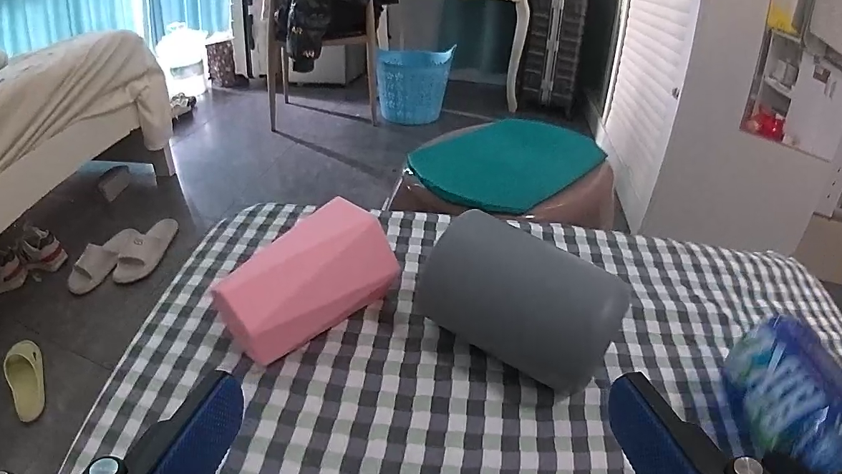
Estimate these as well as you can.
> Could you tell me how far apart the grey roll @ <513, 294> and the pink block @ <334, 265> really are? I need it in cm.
around 9.7 centimeters
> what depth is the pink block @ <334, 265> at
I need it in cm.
around 23.8 centimeters
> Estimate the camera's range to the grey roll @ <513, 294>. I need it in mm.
around 218 millimeters
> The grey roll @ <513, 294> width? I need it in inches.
around 2.6 inches
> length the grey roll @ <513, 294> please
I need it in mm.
around 105 millimeters
